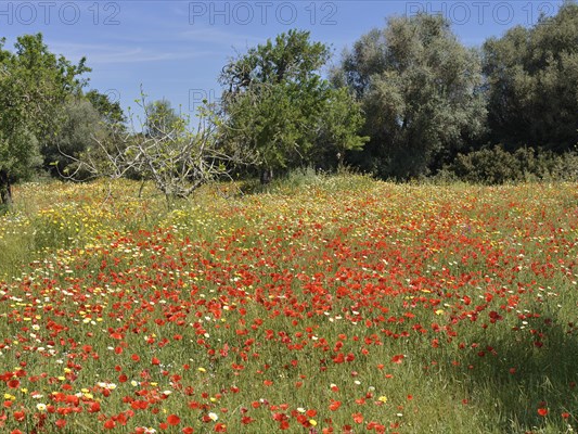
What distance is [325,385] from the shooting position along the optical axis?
3.73 meters

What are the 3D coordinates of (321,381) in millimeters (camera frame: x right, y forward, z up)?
(240, 3904, -1210)

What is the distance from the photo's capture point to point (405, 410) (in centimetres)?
340

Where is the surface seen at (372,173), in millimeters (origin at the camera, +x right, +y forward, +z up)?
(4426, 28045, 2328)

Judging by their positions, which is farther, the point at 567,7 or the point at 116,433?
the point at 567,7

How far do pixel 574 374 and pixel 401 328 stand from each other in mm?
1488

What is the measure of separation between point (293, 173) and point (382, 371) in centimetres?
2089

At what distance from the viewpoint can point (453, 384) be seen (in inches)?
154

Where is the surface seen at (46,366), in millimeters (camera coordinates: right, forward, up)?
(-1796, 3943, -1103)

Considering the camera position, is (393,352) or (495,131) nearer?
(393,352)

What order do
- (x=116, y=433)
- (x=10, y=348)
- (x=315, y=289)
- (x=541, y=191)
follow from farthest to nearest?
(x=541, y=191) → (x=315, y=289) → (x=10, y=348) → (x=116, y=433)

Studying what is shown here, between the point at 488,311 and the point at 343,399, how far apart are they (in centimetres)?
248

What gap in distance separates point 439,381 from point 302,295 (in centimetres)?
215

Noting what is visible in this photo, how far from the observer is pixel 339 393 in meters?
3.63

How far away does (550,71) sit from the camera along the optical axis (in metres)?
29.3

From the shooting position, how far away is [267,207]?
527 inches

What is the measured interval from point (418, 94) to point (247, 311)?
1051 inches

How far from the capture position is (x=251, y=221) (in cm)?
1076

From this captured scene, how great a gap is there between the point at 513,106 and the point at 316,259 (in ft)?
95.2

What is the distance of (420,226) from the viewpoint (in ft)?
34.1

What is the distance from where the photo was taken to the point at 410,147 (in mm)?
31342

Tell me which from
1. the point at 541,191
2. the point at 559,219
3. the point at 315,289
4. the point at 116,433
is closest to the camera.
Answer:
the point at 116,433

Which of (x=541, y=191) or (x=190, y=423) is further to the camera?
(x=541, y=191)
